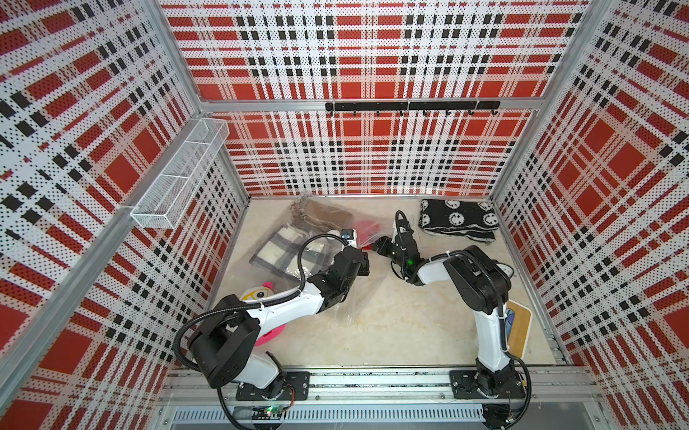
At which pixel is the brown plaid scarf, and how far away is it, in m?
(306, 212), 1.098 m
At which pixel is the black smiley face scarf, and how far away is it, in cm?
(478, 220), 107.7 cm
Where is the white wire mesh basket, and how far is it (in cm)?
(160, 207), 69.2 cm
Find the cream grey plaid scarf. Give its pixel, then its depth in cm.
(281, 252), 96.9 cm
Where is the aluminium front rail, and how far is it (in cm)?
(545, 385), 76.2 cm
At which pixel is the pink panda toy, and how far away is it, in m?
(266, 288), 0.885 m
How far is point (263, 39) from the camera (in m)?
0.772
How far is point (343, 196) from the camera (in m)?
1.311
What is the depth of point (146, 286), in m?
0.700
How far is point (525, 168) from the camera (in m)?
1.051
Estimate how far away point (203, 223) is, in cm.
95.6
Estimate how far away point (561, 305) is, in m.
0.876
